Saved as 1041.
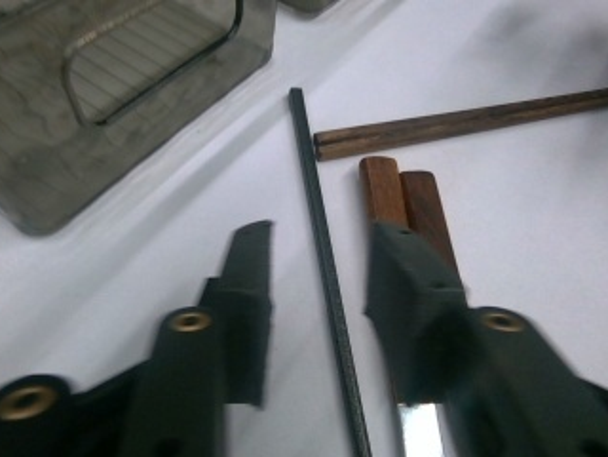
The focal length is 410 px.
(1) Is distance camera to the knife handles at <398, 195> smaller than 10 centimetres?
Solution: No.
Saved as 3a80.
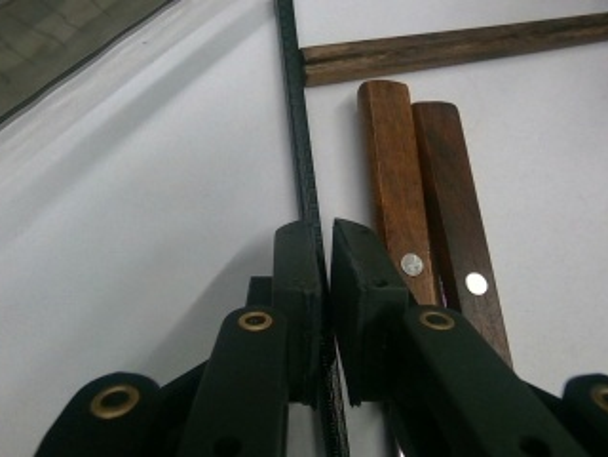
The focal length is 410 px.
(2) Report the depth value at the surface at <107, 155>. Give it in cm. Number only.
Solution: 11.9
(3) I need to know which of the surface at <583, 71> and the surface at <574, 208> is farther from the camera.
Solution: surface at <583, 71>
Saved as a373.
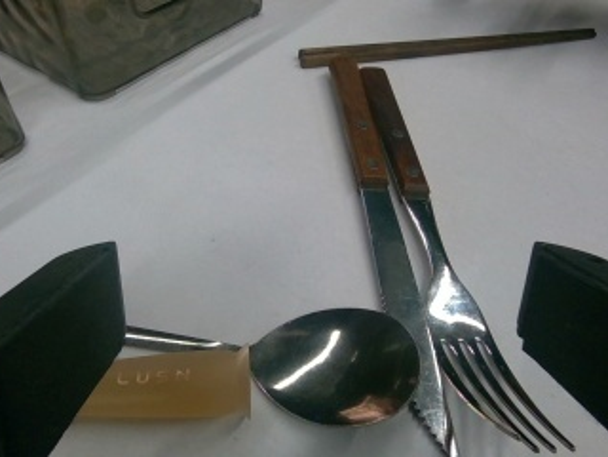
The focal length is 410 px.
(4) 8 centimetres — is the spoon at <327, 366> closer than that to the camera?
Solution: No.
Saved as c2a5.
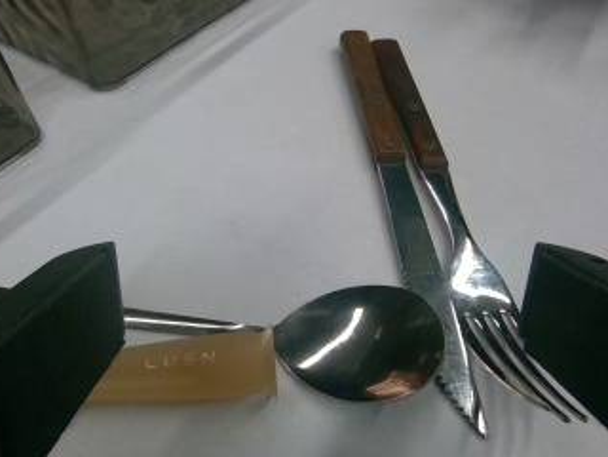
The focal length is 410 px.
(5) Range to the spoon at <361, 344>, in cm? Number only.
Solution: 12.4
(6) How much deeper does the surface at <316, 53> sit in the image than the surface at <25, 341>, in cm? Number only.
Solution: 17.9
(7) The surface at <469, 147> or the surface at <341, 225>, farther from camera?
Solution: surface at <469, 147>
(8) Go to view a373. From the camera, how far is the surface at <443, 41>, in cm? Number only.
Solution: 28.6
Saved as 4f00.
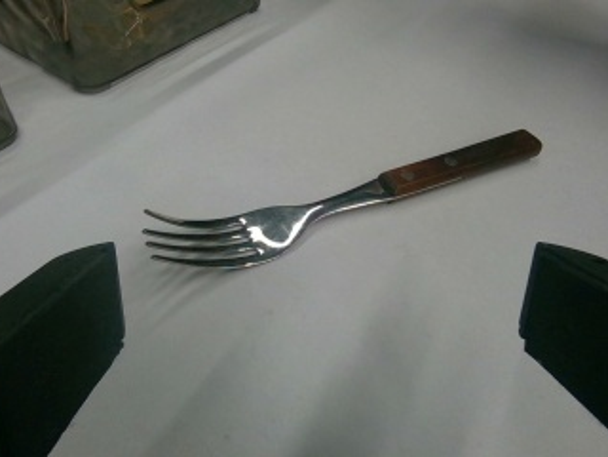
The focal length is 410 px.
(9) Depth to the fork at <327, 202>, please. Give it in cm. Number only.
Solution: 17.7
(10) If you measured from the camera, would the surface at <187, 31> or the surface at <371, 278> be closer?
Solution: surface at <371, 278>
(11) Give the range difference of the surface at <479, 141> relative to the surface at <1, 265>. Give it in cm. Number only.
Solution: 9.4
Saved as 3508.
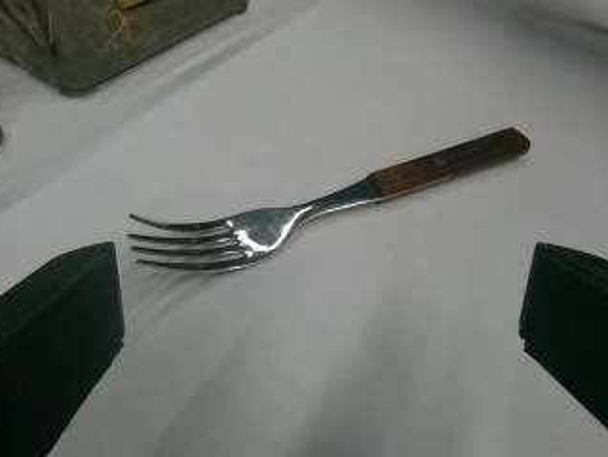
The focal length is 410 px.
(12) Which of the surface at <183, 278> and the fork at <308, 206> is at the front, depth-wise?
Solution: surface at <183, 278>
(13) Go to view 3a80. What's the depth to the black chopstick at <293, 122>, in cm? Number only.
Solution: 13.3
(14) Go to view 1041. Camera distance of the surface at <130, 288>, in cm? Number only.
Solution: 14.5
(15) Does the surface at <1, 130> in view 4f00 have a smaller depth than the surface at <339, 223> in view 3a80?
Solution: No.
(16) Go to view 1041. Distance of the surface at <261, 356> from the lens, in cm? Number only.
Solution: 7.9
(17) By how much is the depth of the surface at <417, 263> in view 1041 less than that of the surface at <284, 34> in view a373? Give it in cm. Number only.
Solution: 18.6
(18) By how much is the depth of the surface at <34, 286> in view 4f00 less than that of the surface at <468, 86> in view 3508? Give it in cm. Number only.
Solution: 20.2
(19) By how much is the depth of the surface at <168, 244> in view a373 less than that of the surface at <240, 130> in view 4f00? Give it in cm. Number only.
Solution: 4.6
